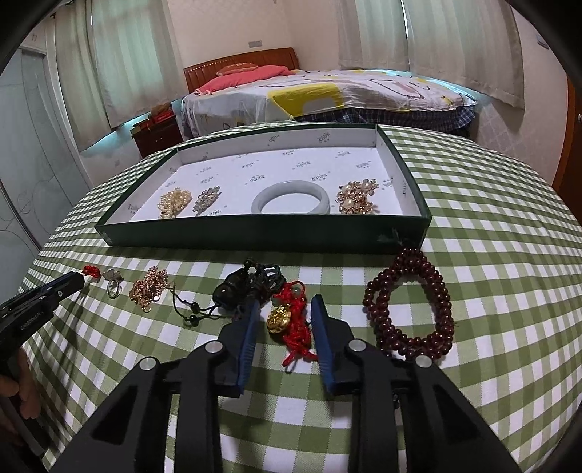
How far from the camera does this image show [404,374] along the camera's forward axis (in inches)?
2.38

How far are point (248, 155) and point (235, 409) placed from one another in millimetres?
316

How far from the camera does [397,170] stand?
7.39 inches

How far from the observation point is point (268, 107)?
0.477 m

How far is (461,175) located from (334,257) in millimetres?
229

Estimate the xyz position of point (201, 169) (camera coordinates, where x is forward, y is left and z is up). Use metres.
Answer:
(0.316, 0.128, 0.125)

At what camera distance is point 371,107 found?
57.8 centimetres

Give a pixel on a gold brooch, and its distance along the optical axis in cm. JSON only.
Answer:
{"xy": [357, 198], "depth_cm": 17.7}

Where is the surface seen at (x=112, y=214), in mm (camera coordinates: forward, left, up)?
(222, 220, 46)

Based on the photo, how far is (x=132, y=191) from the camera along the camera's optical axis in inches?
10.03

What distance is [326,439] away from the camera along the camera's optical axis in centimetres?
7.7

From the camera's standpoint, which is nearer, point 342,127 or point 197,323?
point 197,323

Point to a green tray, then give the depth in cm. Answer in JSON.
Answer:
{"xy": [255, 237], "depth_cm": 15.9}

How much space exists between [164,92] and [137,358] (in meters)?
2.569

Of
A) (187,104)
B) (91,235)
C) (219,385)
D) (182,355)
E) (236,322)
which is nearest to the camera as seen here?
(219,385)

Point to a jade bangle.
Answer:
(291, 198)

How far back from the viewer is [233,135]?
31.0 cm

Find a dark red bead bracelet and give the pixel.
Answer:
[411, 309]

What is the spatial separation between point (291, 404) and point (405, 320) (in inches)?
3.15

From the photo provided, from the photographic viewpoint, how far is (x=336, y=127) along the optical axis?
0.897 ft

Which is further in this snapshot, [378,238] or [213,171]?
[213,171]

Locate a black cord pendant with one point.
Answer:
(251, 282)
